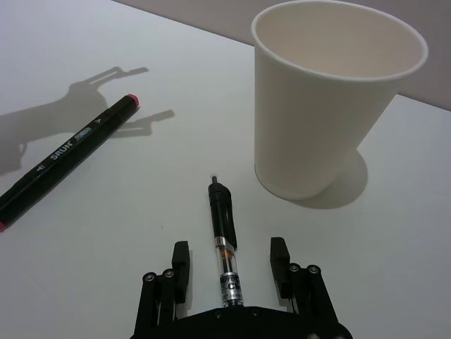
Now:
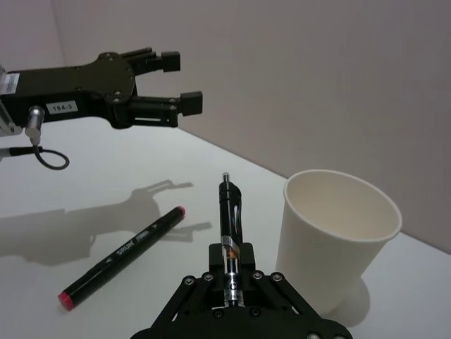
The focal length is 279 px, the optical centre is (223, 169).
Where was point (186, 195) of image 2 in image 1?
[139, 81]
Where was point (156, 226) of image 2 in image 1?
[100, 120]
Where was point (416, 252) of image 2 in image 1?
[419, 115]
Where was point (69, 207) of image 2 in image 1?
out of view
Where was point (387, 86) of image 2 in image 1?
out of view
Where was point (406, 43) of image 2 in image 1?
out of view
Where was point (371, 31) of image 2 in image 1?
out of view
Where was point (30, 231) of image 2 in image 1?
out of view
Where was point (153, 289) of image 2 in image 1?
[107, 194]
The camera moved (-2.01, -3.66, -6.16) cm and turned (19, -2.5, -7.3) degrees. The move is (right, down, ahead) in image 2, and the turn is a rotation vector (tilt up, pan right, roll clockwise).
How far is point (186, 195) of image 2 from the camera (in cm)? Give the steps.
Match in image 1: (139, 81)
Lens distortion: small
Without the rotation = (139, 81) rotated by (-19, 2.5, 7.3) degrees = (161, 168)
Shift in y = 168 - 195 = -27 px
Pixels from centre = 168 - 169 = -1 px
Depth = (focal length * move down - pixels from centre * move ahead) / shift = (279 * (-3.66) - (-1) * (-6.16)) / (-27) = (-1021.14 - 6.16) / (-27) = -1027.3 / (-27) = 38.0 cm
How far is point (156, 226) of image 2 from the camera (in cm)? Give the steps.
Match in image 1: (100, 120)
Lens distortion: small
Without the rotation = (100, 120) rotated by (-19, 2.5, 7.3) degrees = (117, 199)
Shift in x = 117 - 156 = -39 px
Pixels from centre = 117 - 223 = -106 px
Depth = (focal length * move right - pixels from centre * move ahead) / shift = (279 * (-2.01) - (-106) * (-6.16)) / (-39) = (-560.79 - 652.96) / (-39) = -1213.75 / (-39) = 31.1 cm
